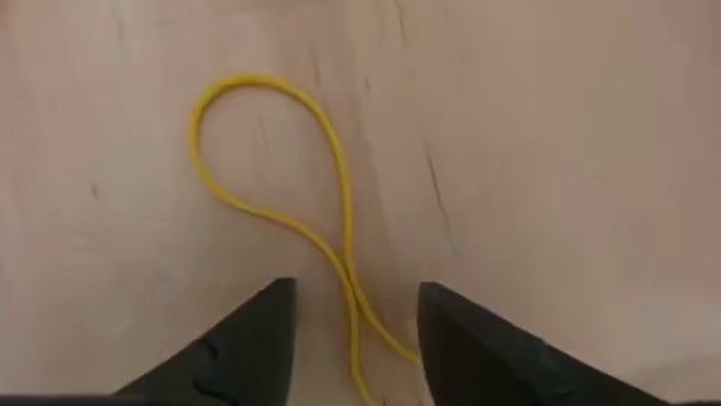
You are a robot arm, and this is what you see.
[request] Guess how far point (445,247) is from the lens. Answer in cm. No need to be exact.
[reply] I'd estimate 12 cm.
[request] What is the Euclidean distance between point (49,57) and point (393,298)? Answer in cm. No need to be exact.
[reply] roughly 9 cm
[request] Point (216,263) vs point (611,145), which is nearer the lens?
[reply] The closer one is point (216,263).
